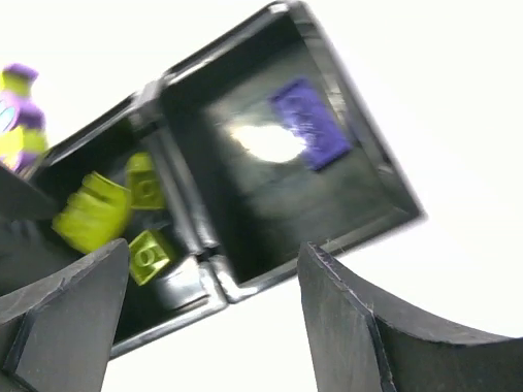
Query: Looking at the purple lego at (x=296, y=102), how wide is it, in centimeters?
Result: 3.0 cm.
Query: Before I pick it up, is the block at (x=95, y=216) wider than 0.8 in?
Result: Yes.
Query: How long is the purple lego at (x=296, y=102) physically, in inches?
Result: 2.6 in.
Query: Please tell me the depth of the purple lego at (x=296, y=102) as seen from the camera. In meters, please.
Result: 0.298 m.
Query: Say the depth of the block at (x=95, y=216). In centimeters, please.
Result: 28.4 cm.
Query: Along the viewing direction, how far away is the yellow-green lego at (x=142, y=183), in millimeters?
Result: 316 mm.
